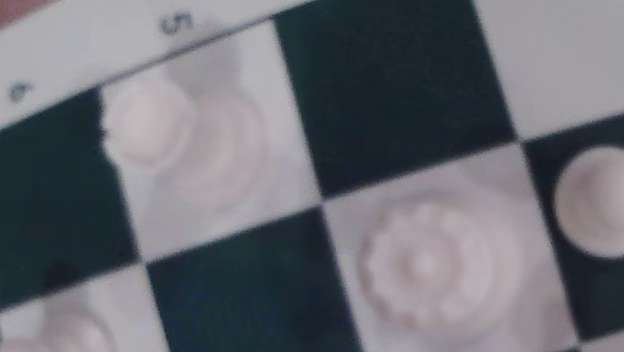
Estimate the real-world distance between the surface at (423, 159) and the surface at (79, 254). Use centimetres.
The distance of the surface at (423, 159) from the surface at (79, 254) is about 7.1 centimetres.
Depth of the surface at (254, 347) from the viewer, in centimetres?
The surface at (254, 347) appears at a camera distance of 17.6 centimetres.
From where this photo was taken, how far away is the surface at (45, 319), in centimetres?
From the look of it, the surface at (45, 319) is 18.6 centimetres from the camera.
